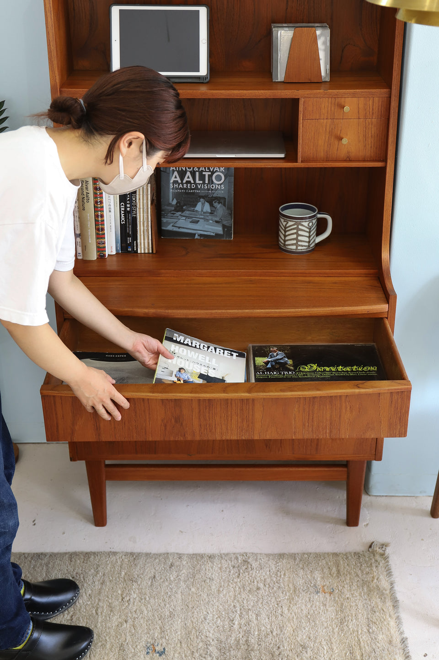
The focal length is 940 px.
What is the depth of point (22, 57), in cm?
243.1
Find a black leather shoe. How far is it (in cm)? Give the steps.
Pixel: (49, 597)
Edges: (24, 603), (78, 590)
Size in pixels = sqrt((78 - 24)^2 + (603 - 590)^2) = 56 px
True size ≈ 13.9 cm
Distance = focal length * true size / size in pixels = 940 * 13.9 / 56 = 233.3 cm
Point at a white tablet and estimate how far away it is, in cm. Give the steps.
Pixel: (161, 39)
Edges: (111, 27), (207, 51)
Size in pixels = sqrt((207 - 111)^2 + (51 - 27)^2) = 99 px
True size ≈ 23.9 cm
Distance = focal length * true size / size in pixels = 940 * 23.9 / 99 = 226.9 cm
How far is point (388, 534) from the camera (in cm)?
258.3
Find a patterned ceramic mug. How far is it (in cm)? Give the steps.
Pixel: (300, 227)
Edges: (290, 253), (310, 204)
Size in pixels = sqrt((310 - 290)^2 + (253 - 204)^2) = 53 px
True size ≈ 14.1 cm
Distance = focal length * true size / size in pixels = 940 * 14.1 / 53 = 250.1 cm
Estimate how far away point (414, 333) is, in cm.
250.3
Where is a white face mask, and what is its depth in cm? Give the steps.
Pixel: (127, 181)
Edges: (107, 193), (149, 165)
Size in pixels = sqrt((149 - 107)^2 + (193 - 165)^2) = 50 px
True size ≈ 10.9 cm
Distance = focal length * true size / size in pixels = 940 * 10.9 / 50 = 204.9 cm
